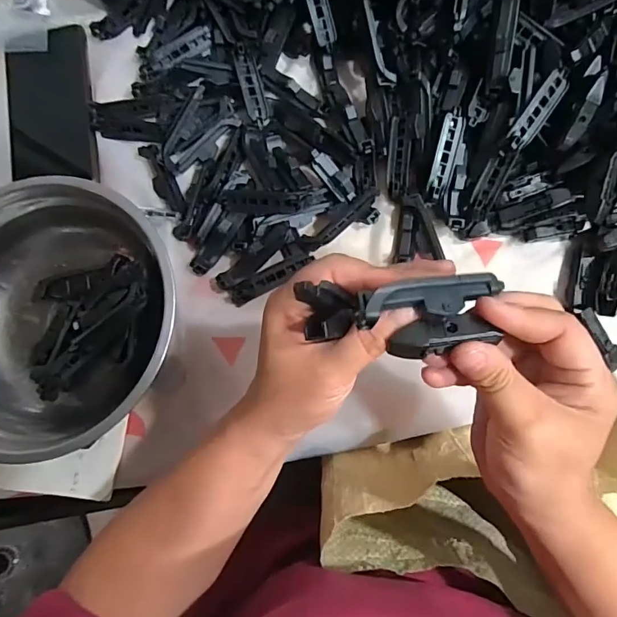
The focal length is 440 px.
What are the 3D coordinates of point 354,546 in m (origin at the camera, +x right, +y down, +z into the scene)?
(0.036, 0.178, 0.331)

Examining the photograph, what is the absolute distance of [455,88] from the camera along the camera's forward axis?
351mm

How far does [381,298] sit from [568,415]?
10.0cm

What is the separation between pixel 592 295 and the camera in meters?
0.32

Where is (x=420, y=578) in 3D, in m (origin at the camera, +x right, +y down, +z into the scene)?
(0.078, 0.184, 0.297)

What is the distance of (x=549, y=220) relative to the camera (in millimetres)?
335

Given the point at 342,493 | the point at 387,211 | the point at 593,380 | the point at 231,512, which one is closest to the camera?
the point at 593,380

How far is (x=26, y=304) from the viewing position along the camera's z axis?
40.0 centimetres

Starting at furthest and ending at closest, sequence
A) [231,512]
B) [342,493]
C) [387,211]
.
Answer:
[387,211] → [342,493] → [231,512]

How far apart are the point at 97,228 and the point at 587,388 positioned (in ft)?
1.19

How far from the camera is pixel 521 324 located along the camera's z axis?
7.56 inches

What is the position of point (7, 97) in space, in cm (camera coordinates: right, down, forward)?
(-27.8, -19.7, 43.0)

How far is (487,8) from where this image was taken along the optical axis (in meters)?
0.32

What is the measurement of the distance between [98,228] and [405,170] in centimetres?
25.8

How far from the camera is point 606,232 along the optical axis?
32.4cm

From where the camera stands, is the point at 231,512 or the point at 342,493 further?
the point at 342,493

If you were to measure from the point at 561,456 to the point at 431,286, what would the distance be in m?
0.10

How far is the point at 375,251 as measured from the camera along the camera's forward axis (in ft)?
1.22

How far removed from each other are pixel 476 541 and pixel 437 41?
0.42 meters

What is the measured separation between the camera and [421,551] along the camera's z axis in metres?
0.32

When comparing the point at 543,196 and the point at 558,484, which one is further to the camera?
the point at 543,196

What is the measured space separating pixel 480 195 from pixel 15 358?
40.4cm

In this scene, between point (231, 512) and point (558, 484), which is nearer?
point (558, 484)
